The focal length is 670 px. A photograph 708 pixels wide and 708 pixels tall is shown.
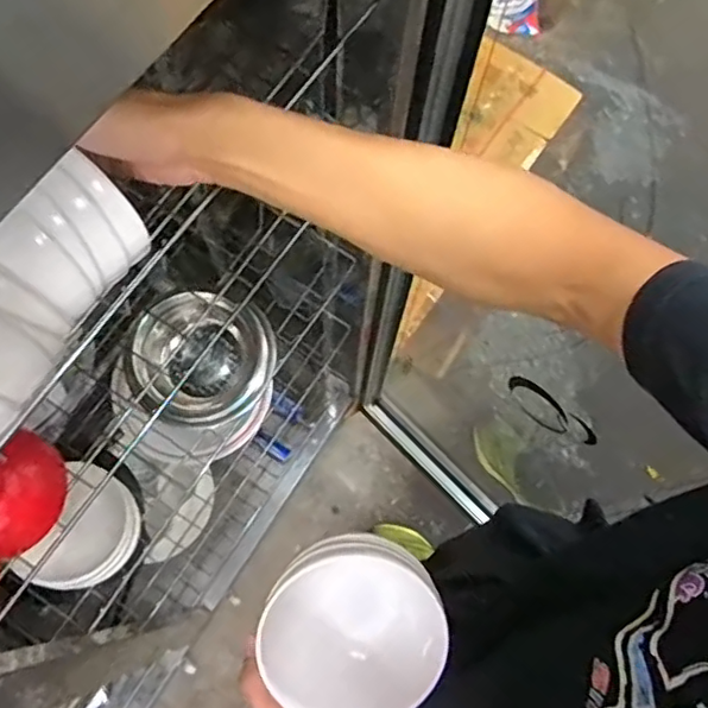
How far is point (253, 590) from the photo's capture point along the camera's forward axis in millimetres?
1451

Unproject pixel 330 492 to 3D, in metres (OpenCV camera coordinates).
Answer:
(-0.054, 0.325, 1.570)

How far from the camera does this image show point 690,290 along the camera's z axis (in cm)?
34.9

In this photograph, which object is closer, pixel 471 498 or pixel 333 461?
pixel 471 498

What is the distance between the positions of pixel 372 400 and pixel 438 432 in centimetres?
19.7

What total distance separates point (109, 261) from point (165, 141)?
0.077 m

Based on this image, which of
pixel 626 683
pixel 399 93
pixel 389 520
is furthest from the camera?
pixel 389 520

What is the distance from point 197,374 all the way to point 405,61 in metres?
0.446

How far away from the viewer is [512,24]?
1899 millimetres

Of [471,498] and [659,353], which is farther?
[471,498]

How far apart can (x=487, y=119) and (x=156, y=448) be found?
4.523ft

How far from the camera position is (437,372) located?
1607 millimetres

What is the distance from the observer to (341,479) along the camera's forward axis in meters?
1.560

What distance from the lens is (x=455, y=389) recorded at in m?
1.614

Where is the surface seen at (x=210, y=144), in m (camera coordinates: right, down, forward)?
(-0.076, -0.111, 0.353)

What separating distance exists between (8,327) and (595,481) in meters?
1.537

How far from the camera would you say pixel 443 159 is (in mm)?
377

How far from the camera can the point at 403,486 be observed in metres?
1.564

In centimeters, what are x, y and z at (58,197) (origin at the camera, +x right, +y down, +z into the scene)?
(-15.2, -8.0, 34.4)

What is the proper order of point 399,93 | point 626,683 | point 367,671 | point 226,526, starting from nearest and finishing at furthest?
1. point 626,683
2. point 367,671
3. point 399,93
4. point 226,526

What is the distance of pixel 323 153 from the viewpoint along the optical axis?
1.202ft

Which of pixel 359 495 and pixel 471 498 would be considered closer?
pixel 471 498

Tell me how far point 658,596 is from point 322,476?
1251 millimetres
